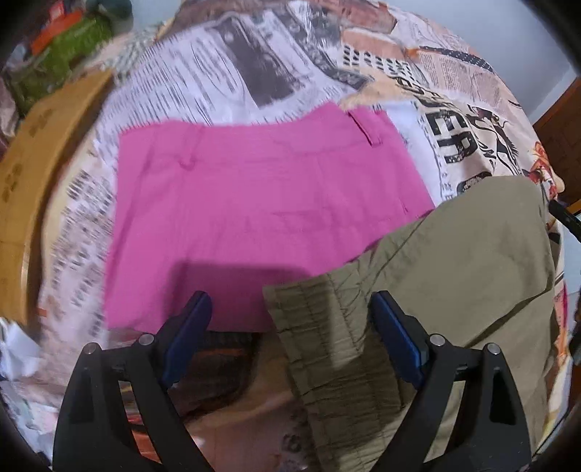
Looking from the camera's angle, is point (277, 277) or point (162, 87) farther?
point (162, 87)

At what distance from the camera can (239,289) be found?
5.03 inches

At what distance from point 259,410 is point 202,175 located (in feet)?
0.529

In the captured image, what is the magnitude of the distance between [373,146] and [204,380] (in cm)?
21.1

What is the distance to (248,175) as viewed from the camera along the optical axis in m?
0.159

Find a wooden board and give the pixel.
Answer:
(32,174)

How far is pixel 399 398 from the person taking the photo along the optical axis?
0.248ft

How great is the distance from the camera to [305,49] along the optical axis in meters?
0.231

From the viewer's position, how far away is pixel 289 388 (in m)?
0.104

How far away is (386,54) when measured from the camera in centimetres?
24.2

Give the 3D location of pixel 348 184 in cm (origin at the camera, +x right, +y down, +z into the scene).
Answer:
(4.1, -3.6, 15.5)

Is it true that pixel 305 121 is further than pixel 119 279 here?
Yes

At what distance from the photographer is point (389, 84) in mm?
209

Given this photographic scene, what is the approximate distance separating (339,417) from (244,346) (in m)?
0.080

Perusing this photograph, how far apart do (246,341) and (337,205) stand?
4.42 inches

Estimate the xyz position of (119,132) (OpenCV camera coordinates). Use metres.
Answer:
(-0.170, -0.100, 0.154)

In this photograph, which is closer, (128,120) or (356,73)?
(128,120)

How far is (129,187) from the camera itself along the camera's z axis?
138 millimetres
